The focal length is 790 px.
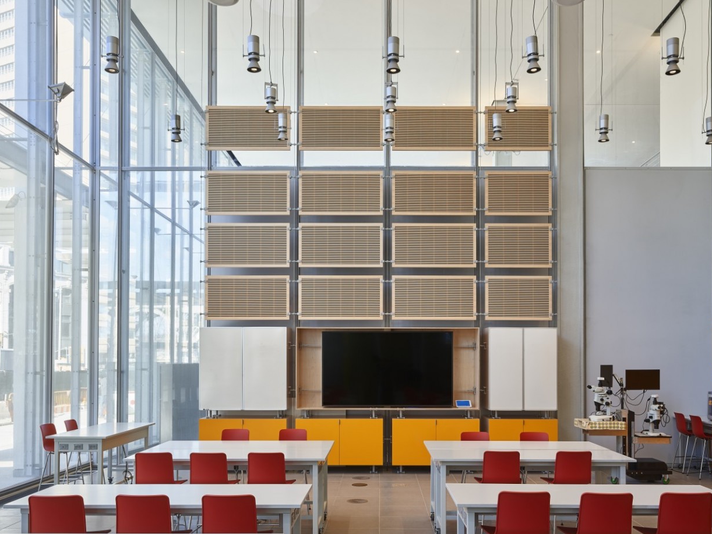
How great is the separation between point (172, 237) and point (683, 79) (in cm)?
859

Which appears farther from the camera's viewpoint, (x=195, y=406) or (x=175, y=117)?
(x=195, y=406)

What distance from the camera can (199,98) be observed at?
12.6 m

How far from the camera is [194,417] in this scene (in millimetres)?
12775

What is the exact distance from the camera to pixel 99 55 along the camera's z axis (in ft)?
40.2

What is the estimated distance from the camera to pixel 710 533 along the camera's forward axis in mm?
5160

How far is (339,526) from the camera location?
822 cm

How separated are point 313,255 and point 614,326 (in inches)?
187

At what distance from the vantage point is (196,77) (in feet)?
41.4

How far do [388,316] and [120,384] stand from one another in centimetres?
431

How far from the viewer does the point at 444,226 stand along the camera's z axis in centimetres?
1206

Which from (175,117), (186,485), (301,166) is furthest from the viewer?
(301,166)

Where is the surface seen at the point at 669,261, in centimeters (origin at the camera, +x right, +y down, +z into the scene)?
(486, -8, 1210)

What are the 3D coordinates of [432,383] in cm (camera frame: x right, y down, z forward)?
(115, 174, 1186)

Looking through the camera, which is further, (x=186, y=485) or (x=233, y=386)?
(x=233, y=386)

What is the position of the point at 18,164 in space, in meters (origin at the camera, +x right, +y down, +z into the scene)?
(-4.15, -1.27, 9.81)

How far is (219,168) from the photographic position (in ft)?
40.9

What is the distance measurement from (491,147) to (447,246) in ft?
5.55

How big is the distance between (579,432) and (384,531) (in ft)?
16.3

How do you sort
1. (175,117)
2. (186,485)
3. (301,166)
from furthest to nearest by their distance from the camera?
(301,166), (175,117), (186,485)

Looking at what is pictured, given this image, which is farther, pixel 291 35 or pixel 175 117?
pixel 291 35

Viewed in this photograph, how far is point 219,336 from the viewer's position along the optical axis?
12.0 metres

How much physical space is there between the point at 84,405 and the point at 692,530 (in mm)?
9028
